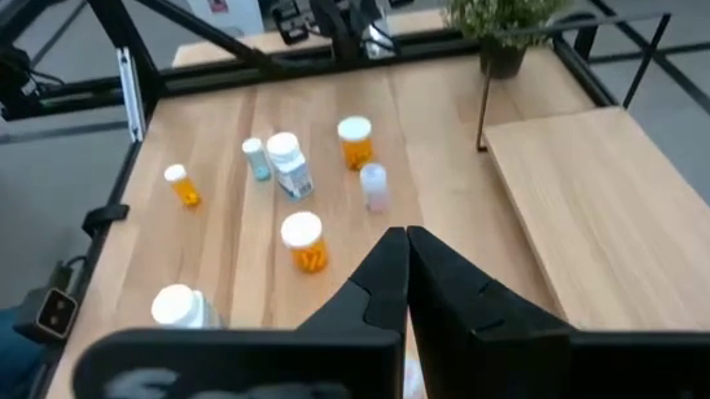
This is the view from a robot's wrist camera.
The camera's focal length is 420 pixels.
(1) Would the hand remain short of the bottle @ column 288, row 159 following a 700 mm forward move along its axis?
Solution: no
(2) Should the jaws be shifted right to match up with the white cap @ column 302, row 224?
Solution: no
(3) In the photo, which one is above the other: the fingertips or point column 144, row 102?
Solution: Point column 144, row 102 appears above the fingertips in the photo.
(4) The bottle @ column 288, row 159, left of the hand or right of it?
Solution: It's left for the bottle @ column 288, row 159.
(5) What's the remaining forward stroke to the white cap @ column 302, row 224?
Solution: Approximately 31.4 cm.
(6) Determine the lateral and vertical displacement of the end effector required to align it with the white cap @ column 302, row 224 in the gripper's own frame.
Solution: Move 7.8 cm to the left and 16.3 cm down.
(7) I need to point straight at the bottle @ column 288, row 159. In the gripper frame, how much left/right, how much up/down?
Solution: To center the bottle @ column 288, row 159 on the tool axis, the gripper moves 10.5 cm to the left and 11.7 cm down.
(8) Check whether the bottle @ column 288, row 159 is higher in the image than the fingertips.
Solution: Yes.
